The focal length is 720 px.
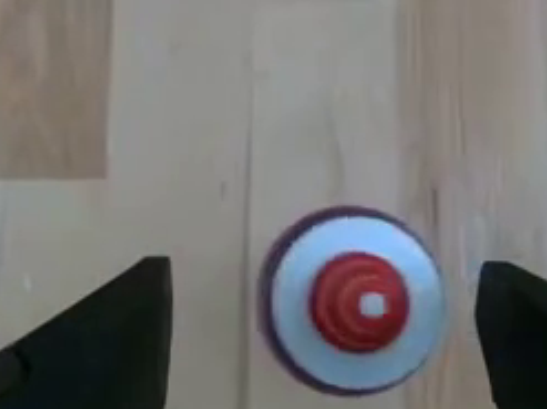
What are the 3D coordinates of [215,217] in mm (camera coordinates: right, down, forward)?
(-17, 4, 214)

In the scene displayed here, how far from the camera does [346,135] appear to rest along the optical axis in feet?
0.704

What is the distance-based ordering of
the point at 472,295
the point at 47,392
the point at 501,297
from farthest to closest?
1. the point at 472,295
2. the point at 501,297
3. the point at 47,392

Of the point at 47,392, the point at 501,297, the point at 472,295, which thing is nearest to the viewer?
the point at 47,392

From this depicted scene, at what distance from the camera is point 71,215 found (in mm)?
216

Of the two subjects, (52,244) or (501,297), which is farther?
(52,244)

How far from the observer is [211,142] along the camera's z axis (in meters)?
0.216

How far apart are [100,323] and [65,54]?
0.161 metres

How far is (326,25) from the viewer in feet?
0.718

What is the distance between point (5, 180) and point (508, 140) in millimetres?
152

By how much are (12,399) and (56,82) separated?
17.3 centimetres

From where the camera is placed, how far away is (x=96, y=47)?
222 millimetres

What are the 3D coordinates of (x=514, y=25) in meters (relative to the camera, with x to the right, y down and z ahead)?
(0.073, -0.054, 0.216)

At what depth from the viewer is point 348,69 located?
0.712 ft

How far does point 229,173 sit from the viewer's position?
215 millimetres

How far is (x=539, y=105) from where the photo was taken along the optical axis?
213mm

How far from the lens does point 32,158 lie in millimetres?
219

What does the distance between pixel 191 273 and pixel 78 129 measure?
5.7 centimetres

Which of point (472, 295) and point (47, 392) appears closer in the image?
point (47, 392)

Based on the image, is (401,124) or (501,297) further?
(401,124)

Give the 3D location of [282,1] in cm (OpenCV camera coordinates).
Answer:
(0.3, -6.3, 22.1)

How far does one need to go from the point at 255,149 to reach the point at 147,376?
0.131 metres

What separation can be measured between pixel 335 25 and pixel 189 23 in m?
0.045
